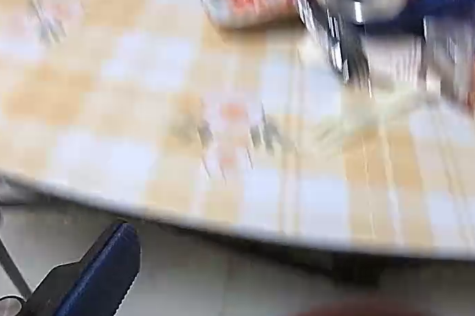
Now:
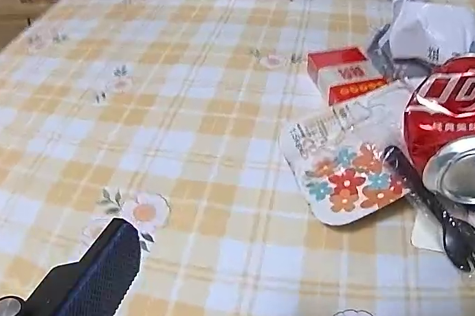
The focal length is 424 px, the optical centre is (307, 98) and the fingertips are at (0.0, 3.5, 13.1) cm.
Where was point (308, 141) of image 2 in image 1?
out of view
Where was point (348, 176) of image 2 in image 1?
out of view
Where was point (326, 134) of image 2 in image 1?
out of view
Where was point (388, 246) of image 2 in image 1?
[276, 59]
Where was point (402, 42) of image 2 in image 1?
out of view
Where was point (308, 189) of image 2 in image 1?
[210, 1]
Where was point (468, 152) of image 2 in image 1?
out of view
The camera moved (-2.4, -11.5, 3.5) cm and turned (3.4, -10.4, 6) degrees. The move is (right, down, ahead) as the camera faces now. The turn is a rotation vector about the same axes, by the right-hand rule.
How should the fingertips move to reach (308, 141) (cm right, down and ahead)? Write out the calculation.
In image 1: out of view, so can't triangulate
Estimated depth ≈ 33.1 cm
Right of the camera = (x - centre x) × depth / focal length = (308 - 307) × 33.1 / 424 = 0.1 cm
Down from the camera = (y - centre y) × depth / focal length = (141 - 98) × 33.1 / 424 = 3.4 cm
From the fingertips = (right, down, depth) - fingertips = (0.1, 3.4, 33.1) - (0.0, 3.5, 13.1) = (0.1, -0.1, 20.0) cm
Between the fingers? no
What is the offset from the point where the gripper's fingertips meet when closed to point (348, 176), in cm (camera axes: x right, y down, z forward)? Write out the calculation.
In image 1: out of view, so can't triangulate
Estimated depth ≈ 30.1 cm
Right of the camera ≈ 3.0 cm
Down from the camera ≈ 5.7 cm
From the fingertips = (right, down, depth) - fingertips = (3.0, 5.7, 30.1) - (0.0, 3.5, 13.1) = (3.0, 2.2, 17.0) cm
Between the fingers? no
